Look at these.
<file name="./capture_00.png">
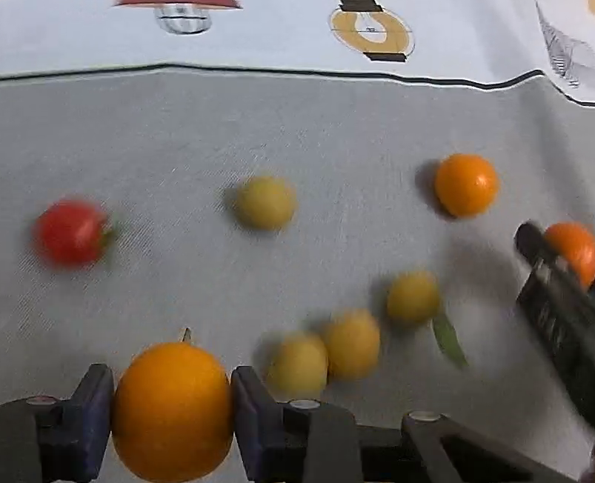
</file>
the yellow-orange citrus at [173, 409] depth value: 12.2 centimeters
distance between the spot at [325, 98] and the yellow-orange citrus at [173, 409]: 24.9 centimeters
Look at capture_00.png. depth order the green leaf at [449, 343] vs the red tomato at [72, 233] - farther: The green leaf
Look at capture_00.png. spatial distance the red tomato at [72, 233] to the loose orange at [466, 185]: 21.8 centimeters
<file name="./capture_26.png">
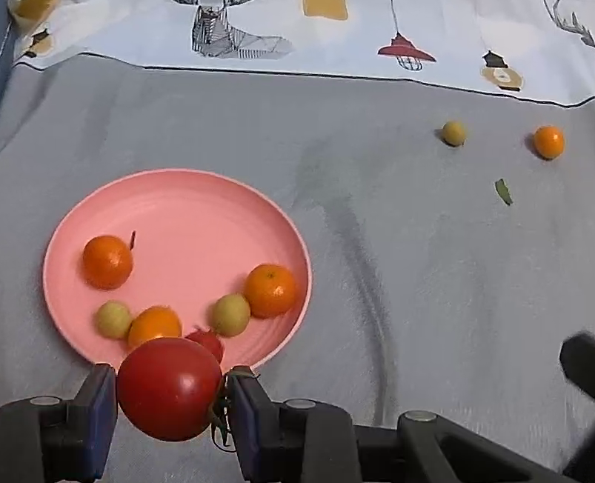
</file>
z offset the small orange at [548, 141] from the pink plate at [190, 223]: 14.7 centimeters
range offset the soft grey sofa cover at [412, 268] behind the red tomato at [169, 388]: 33.4 centimeters
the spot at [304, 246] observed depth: 43.0 centimeters
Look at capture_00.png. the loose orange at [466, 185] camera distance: 31.3 centimeters
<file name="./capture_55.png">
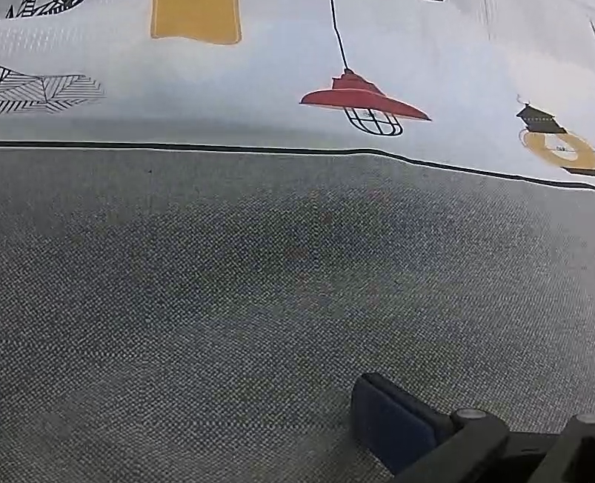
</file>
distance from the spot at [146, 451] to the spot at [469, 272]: 14.4 centimeters
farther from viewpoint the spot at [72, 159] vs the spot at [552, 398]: The spot at [72, 159]
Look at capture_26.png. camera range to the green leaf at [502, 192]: 55.4 centimeters
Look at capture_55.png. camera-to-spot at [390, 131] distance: 30.0 centimeters
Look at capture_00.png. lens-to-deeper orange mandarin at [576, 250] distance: 26.4 centimeters
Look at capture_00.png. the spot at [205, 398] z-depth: 12.7 centimeters
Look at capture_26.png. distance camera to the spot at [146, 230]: 43.9 centimeters
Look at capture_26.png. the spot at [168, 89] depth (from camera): 57.1 centimeters
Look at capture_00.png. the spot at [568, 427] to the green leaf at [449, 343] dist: 10.0 centimeters
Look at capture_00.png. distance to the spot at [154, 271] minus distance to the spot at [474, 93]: -14.6 centimeters
